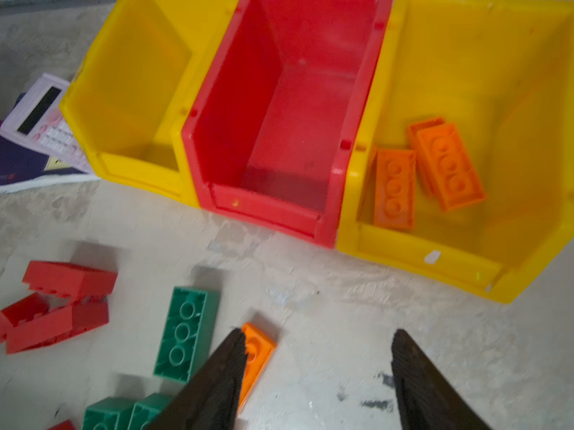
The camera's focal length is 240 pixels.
Euclidean distance to the gripper's fingertips: which is smaller, that of the red bin located at (271, 127) or that of the orange brick located at (395, 176)? Name the object.
Answer: The orange brick
which way does the orange brick located at (395, 176) need to move to get to the green brick located at (192, 314)? left or right?
Answer: Left
in the photo, does the green brick located at (192, 314) have to go down or up to get to the orange brick located at (395, 176)?
Answer: Up
Can you tell me whether moving the gripper 140 mm forward would bring its fingertips beyond the green brick located at (192, 314)?
Answer: Yes
